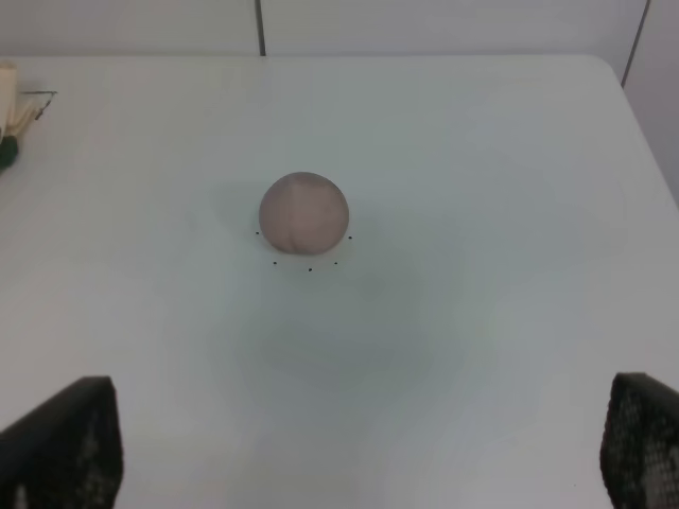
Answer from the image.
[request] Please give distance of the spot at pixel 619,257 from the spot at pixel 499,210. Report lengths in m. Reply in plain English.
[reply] The direct distance between the spot at pixel 619,257 and the spot at pixel 499,210 works out to 0.095 m.
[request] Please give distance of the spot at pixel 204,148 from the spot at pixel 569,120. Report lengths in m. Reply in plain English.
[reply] The direct distance between the spot at pixel 204,148 and the spot at pixel 569,120 works out to 0.331 m.
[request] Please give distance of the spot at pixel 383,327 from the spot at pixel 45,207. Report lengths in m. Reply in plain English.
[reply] The direct distance between the spot at pixel 383,327 and the spot at pixel 45,207 works out to 0.284 m.
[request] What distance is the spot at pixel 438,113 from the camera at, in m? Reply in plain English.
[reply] The spot at pixel 438,113 is at a depth of 0.600 m.
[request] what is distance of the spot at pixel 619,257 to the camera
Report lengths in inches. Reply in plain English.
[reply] The camera is separated from the spot at pixel 619,257 by 19.2 in.
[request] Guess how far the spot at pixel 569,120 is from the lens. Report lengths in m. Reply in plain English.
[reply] The spot at pixel 569,120 appears at a camera distance of 0.597 m.
